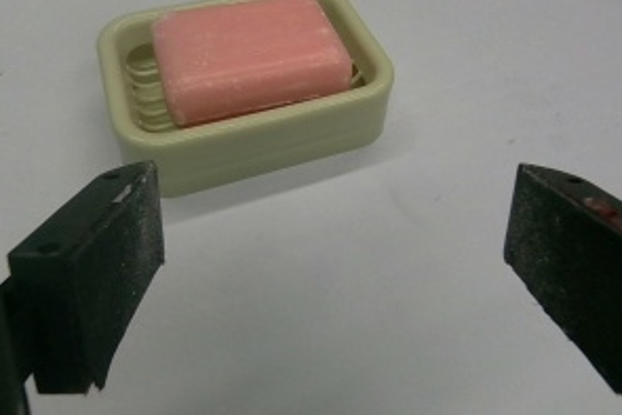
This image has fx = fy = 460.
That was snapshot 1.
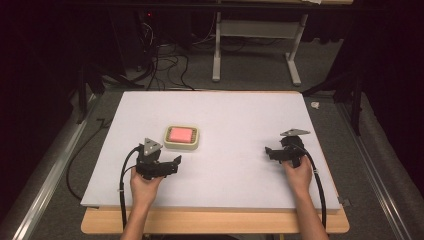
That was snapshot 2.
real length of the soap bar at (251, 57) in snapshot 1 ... 7.4 centimeters
